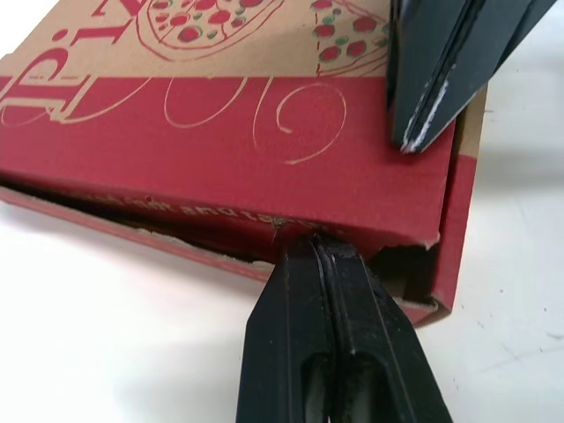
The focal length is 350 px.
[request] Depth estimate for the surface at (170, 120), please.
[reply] about 104 mm
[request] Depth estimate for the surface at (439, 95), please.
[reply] about 68 mm
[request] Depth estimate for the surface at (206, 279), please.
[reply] about 128 mm
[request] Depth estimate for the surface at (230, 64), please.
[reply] about 109 mm
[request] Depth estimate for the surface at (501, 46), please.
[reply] about 68 mm
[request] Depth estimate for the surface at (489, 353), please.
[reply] about 105 mm
